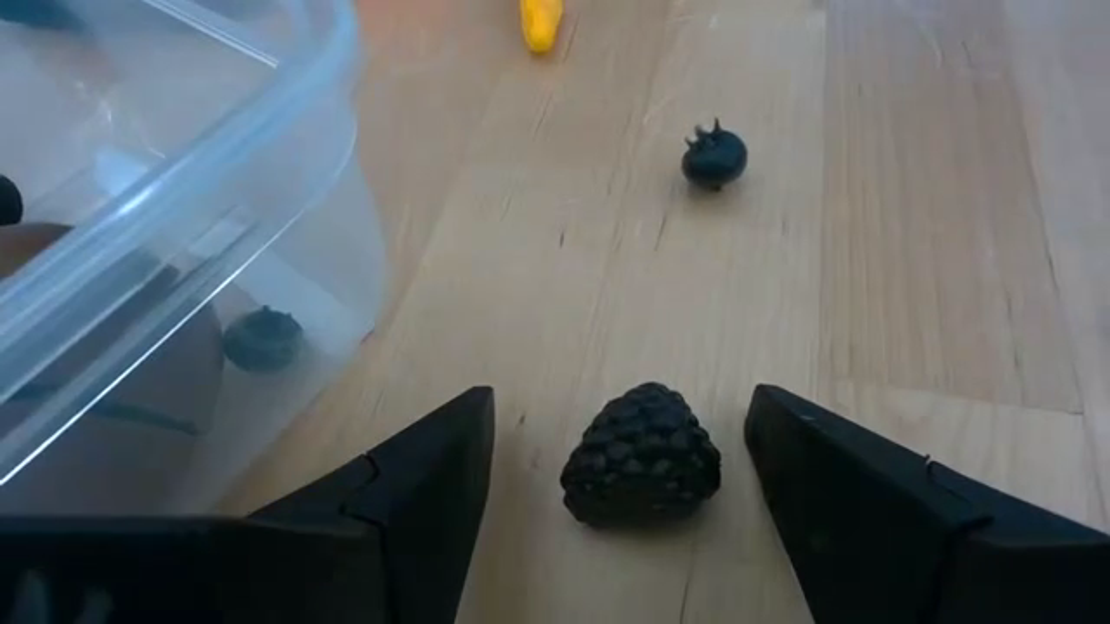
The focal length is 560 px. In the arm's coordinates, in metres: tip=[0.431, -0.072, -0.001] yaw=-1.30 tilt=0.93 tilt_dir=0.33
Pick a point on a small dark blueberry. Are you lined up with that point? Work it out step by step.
Small dark blueberry: at (711, 156)
Where the gripper would land if lowered vertically: (612, 415)
Offset right in the image ≈ 0.027 m
Offset up in the image ≈ 0.061 m
Image right, in the arm's axes = (cos(yaw), sin(yaw)) = (cos(-1.30), sin(-1.30)) = (0.267, -0.964)
Image up, in the arm's axes = (-sin(yaw), cos(yaw)) = (0.964, 0.267)
Move = offset right * image right + offset up * image up = 0.027 * (0.267, -0.964) + 0.061 * (0.964, 0.267) = (0.066, -0.010) m
Goal = tip + move = (0.431, -0.072) + (0.066, -0.010) = (0.497, -0.082) m
Length of the move = sqrt(0.066^2 + (-0.010)^2) = 0.067 m
Lined up (within 0.02 m)? 0.067 >= 0.02, so no
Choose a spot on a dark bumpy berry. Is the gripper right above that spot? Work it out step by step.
Dark bumpy berry: at (642, 455)
Where the gripper would land if lowered vertically: (612, 415)
Offset right in the image ≈ 0.005 m
Offset up in the image ≈ -0.012 m
Image right, in the arm's axes = (cos(yaw), sin(yaw)) = (cos(-1.30), sin(-1.30)) = (0.267, -0.964)
Image up, in the arm's axes = (-sin(yaw), cos(yaw)) = (0.964, 0.267)
Move = offset right * image right + offset up * image up = 0.005 * (0.267, -0.964) + (-0.012) * (0.964, 0.267) = (-0.010, -0.008) m
Goal = tip + move = (0.431, -0.072) + (-0.010, -0.008) = (0.421, -0.080) m
Length of the move = sqrt((-0.010)^2 + (-0.008)^2) = 0.013 m
Lined up (within 0.02 m)? 0.013 < 0.02, so yes
